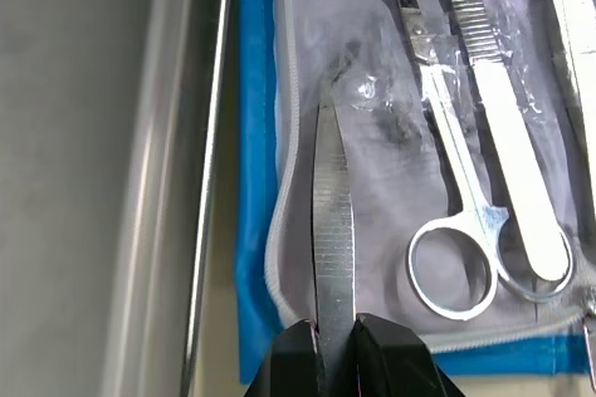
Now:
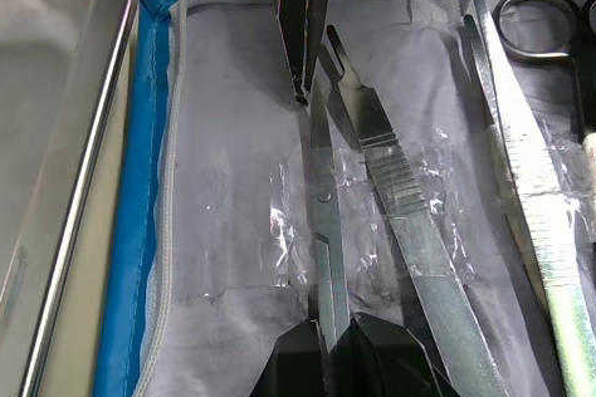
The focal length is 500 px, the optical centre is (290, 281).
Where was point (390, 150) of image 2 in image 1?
[475, 11]
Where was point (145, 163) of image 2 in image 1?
[261, 15]
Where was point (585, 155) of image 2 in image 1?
out of view
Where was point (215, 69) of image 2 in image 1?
out of view
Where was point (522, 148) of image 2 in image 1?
[577, 15]
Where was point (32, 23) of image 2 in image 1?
out of view
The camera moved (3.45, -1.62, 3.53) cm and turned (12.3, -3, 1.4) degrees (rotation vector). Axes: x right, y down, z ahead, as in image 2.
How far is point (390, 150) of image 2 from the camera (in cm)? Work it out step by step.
In image 1: (475, 11)
Lens distortion: small
With the camera's turn undone = (475, 11) rotated by (-12.3, 3, -1.4) degrees = (483, 129)
Parallax in x = 483 - 390 = 93 px
Pixels from centre = 483 - 290 = 193 px
Depth = (focal length * move right - pixels from centre * move ahead) / parallax = (500 * 3.45 - 193 * 3.53) / 93 = (1725 - 681.29) / 93 = 1043.71 / 93 = 11.2 cm
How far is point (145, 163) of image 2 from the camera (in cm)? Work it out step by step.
In image 1: (261, 15)
Lens distortion: small
With the camera's turn undone = (261, 15) rotated by (-12.3, 3, -1.4) degrees = (284, 141)
Parallax in x = 284 - 145 = 139 px
Pixels from centre = 284 - 290 = -6 px
Depth = (focal length * move right - pixels from centre * move ahead) / parallax = (500 * 3.45 - (-6) * 3.53) / 139 = (1725 - (-21.18)) / 139 = 1746.18 / 139 = 12.6 cm
